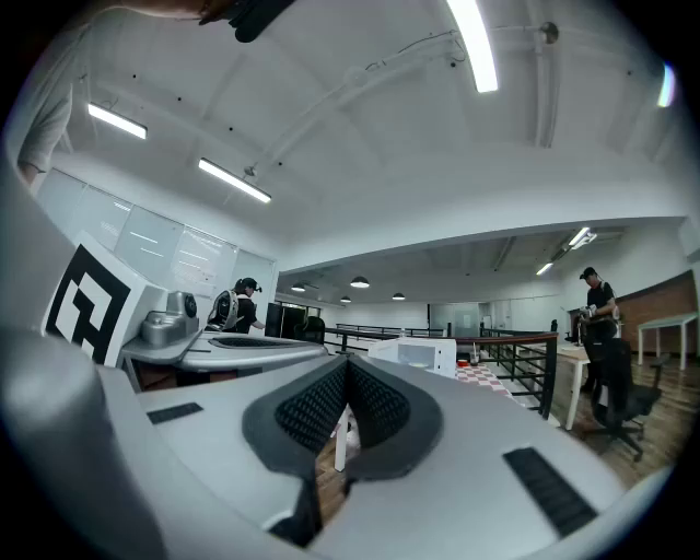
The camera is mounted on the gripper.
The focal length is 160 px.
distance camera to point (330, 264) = 3.0m.
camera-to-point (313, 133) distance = 2.1m.
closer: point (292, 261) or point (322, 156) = Point (322, 156).
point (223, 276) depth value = 2.8m.
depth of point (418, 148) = 2.2m.
